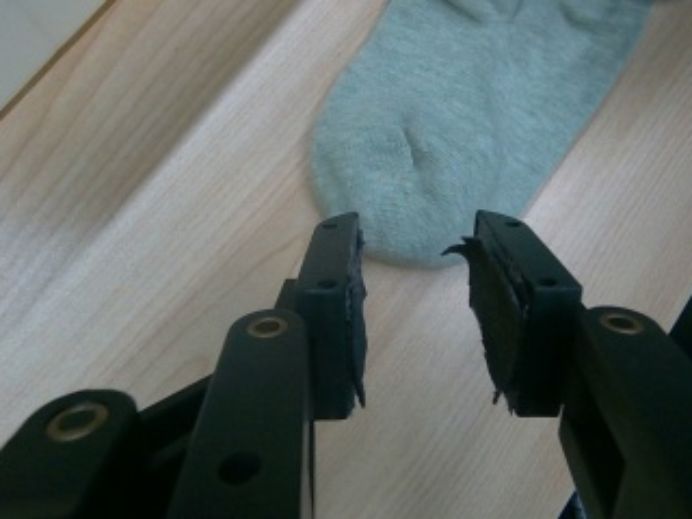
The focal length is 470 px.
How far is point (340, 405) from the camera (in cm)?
8.3
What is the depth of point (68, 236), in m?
0.137
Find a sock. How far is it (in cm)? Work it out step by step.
Pixel: (474, 81)
Edges: (371, 34), (559, 161)
Span in pixels = √((559 − 371)² + (161 − 34)²) = 227 px
True span ≈ 7.7 cm
Distance = focal length × true span / span in pixels = 470 × 7.7 / 227 = 15.9 cm
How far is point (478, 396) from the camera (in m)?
0.156
